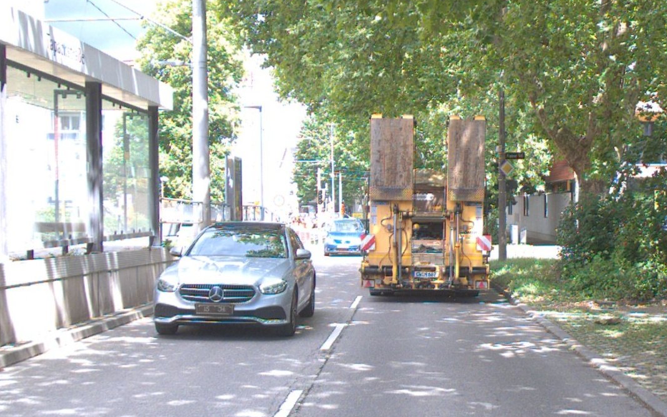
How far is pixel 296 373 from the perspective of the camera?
10.8m

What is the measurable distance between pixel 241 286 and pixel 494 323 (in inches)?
182

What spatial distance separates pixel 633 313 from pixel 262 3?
11061 mm

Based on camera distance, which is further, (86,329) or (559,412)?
(86,329)

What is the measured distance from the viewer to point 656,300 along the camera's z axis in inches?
709

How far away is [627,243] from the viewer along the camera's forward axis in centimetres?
1921

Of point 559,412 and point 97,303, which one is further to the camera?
point 97,303

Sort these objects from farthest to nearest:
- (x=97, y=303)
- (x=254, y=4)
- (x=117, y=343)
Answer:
(x=254, y=4) → (x=97, y=303) → (x=117, y=343)

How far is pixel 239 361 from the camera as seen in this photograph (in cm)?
1161

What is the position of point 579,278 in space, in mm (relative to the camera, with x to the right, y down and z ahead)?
(4891, 1328, 19651)

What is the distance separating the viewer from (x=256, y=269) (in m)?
14.2

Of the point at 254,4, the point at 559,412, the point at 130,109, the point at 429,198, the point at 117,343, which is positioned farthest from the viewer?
the point at 429,198

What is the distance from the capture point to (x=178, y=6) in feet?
256

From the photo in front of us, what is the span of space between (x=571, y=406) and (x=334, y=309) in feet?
33.0

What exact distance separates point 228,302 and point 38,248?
8.14ft

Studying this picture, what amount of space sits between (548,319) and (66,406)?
939 cm

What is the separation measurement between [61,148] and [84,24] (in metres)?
10.6

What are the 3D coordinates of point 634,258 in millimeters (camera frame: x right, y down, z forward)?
(5908, 926, 19364)

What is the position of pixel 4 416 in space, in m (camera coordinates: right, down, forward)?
(-2.63, 1.60, 8.43)

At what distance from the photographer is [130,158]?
1730 cm

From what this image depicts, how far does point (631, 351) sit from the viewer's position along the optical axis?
11.8 metres

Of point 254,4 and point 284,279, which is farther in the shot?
point 254,4

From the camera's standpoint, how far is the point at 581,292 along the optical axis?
752 inches
